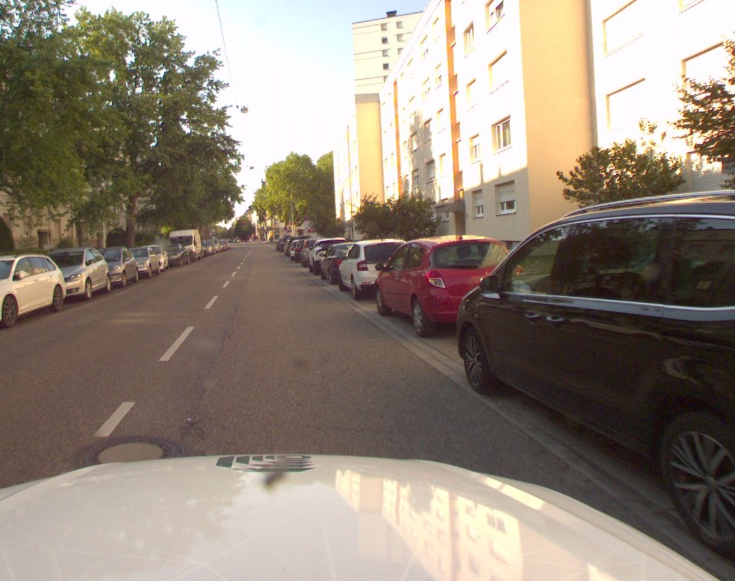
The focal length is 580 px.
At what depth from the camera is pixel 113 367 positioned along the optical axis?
708 cm

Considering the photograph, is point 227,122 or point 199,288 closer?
point 199,288

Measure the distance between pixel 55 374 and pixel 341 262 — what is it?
13.2 m

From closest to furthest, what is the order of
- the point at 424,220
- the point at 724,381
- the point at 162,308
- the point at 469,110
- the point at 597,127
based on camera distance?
the point at 724,381 → the point at 162,308 → the point at 597,127 → the point at 469,110 → the point at 424,220

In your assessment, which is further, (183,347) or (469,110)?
(469,110)

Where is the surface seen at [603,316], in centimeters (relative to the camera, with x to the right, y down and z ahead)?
(137, 14, 389)

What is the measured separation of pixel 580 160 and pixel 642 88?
3626mm

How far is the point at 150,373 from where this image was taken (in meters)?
6.76

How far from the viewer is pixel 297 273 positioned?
27117 mm

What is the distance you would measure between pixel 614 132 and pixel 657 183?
5.43 m

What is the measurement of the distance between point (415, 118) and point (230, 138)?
1453cm

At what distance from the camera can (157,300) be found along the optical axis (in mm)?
15292

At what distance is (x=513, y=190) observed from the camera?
26.4 meters

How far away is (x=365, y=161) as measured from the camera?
6030 centimetres

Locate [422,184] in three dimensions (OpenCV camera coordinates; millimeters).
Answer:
(3565, -7688, 43084)

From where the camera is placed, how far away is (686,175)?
19.3m

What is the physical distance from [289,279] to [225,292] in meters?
5.73

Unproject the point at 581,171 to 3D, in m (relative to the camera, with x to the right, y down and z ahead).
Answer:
(6.59, -3.86, 19.99)

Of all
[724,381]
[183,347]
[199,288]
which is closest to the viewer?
[724,381]

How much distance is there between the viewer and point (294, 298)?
51.6ft

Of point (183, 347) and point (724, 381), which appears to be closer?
point (724, 381)

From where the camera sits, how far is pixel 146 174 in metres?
43.0

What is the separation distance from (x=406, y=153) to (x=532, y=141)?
83.5 ft
